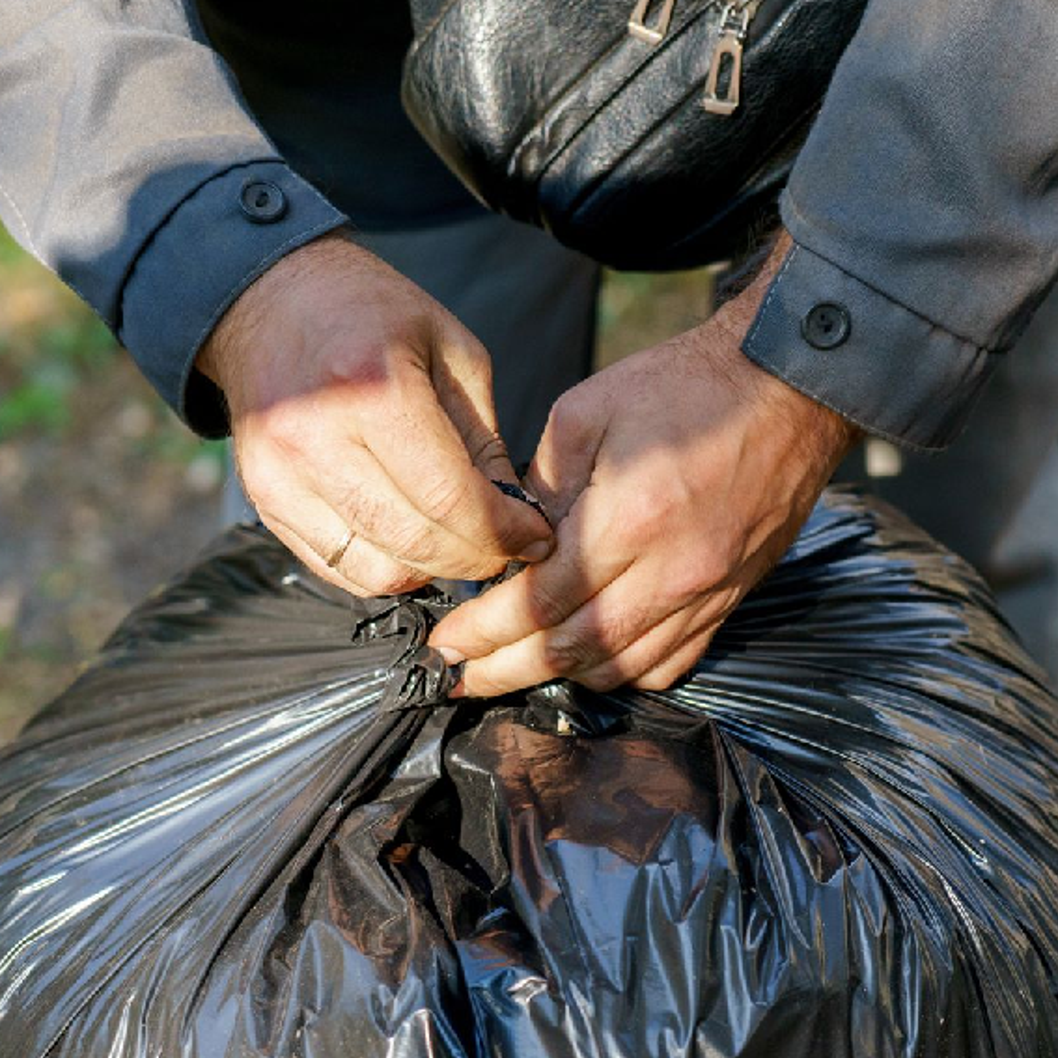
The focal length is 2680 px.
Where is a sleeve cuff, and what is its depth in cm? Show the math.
Pixel: (211, 275)
Edges: (150, 381), (278, 161)
Size in the image = sqrt((278 - 150)**2 + (381 - 161)**2) = 255 px
True size ~ 11.0 cm
Distance from the camera = focal length * true size / size in the image = 2680 * 11.0 / 255 = 115.6 cm
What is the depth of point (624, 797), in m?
1.097
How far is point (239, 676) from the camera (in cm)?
121.1
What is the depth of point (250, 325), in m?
1.145
